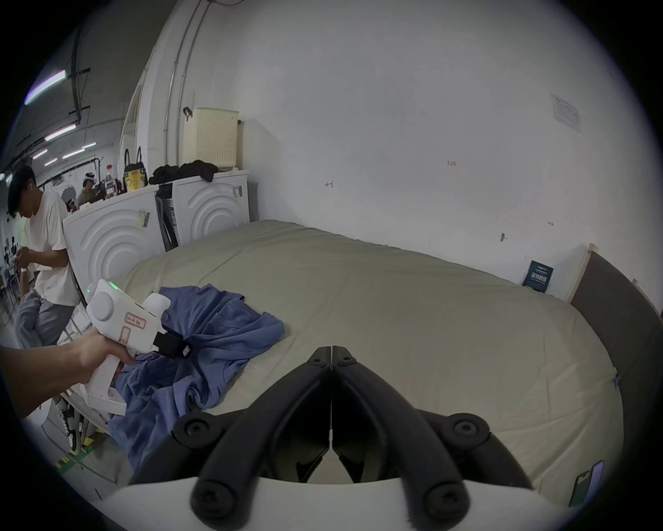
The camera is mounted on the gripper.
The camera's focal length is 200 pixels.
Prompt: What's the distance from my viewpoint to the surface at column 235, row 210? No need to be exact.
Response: 1198 millimeters

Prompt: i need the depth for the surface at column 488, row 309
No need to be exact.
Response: 498 millimeters

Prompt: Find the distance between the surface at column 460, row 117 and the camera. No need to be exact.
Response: 609 millimeters

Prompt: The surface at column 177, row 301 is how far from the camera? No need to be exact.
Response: 460 millimeters

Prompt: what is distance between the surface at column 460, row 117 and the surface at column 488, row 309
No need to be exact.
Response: 848 millimeters

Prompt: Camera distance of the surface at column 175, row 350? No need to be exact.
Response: 268 millimeters

